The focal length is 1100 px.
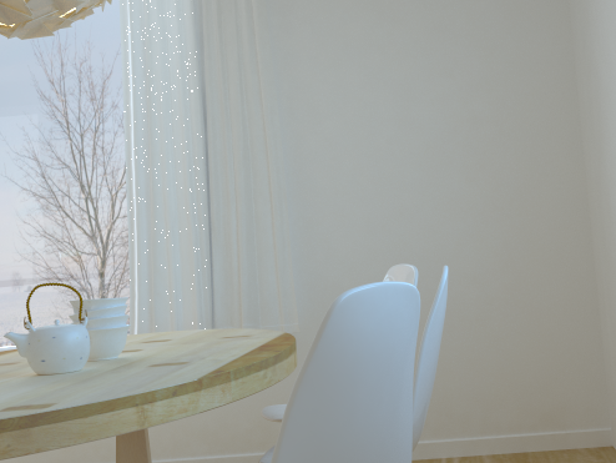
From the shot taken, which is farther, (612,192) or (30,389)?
(612,192)

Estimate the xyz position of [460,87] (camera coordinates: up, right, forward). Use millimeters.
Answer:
(664, 708, 5056)

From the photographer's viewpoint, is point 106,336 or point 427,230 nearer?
point 106,336

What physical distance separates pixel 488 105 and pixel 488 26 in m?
0.37

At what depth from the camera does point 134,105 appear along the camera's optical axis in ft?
17.0

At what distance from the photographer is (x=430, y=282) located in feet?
16.6

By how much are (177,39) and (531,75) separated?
1656 mm

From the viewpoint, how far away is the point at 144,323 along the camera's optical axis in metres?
5.14

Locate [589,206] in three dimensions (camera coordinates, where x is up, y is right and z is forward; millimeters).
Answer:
(112, 1282, 4969)

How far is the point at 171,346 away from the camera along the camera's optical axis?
324cm

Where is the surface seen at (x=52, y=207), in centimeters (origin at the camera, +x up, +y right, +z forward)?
(12, -122, 540)

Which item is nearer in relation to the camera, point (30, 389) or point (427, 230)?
point (30, 389)

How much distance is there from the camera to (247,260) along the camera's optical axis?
16.6 ft

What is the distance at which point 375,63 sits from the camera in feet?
16.8

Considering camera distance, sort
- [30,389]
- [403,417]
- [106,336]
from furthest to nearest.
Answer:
[106,336] → [30,389] → [403,417]

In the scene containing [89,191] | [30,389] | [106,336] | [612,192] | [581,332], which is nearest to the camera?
[30,389]

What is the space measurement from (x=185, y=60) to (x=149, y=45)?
184 mm

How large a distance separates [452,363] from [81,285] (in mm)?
1792

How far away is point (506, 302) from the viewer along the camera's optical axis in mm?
5022

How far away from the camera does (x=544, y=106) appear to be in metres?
5.01

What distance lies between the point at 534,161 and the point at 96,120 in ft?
6.89

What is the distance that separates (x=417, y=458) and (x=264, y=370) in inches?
104

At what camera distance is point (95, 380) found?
2.42m
